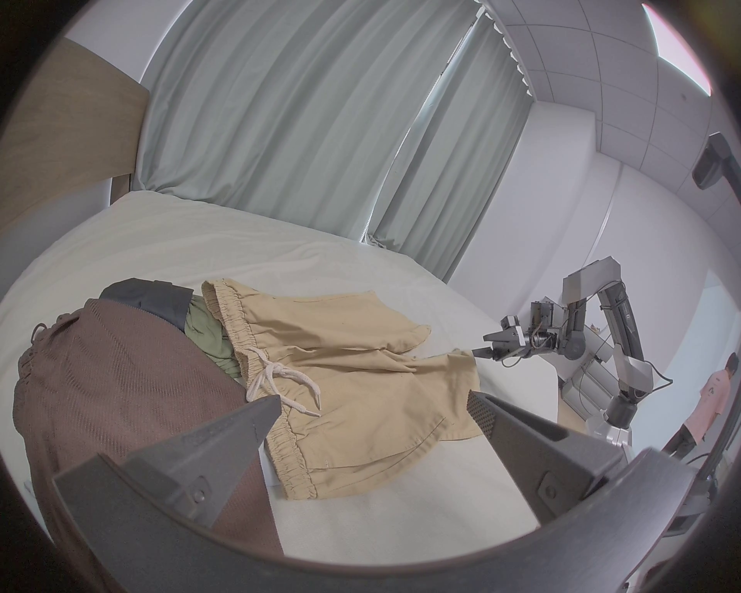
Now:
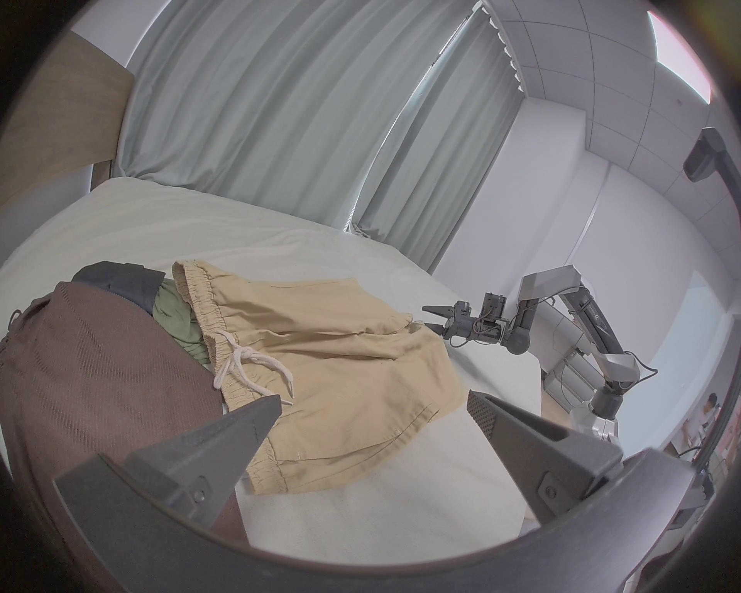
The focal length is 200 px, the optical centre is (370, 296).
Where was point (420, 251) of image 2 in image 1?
[434, 259]
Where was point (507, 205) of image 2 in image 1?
[521, 211]
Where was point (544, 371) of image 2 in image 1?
[562, 379]
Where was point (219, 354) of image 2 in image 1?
[251, 369]
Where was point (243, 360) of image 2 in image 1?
[274, 375]
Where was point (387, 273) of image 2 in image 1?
[404, 284]
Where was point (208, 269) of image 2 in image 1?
[237, 288]
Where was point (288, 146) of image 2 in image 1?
[304, 161]
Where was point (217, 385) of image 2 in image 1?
[249, 398]
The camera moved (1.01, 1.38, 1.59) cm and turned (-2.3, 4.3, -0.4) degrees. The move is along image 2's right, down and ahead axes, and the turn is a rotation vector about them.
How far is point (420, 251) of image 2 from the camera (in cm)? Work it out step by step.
Same point in image 1: (434, 259)
Lens distortion: small
Without the rotation = (434, 259) rotated by (2.3, -4.3, 0.4) degrees = (419, 252)
Shift in x = 419 − 420 = -1 px, too small to triangulate
Depth ≈ 201.5 cm
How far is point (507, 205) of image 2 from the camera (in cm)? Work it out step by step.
Same point in image 1: (521, 211)
Lens distortion: too large to triangulate
Depth ≈ 180.9 cm
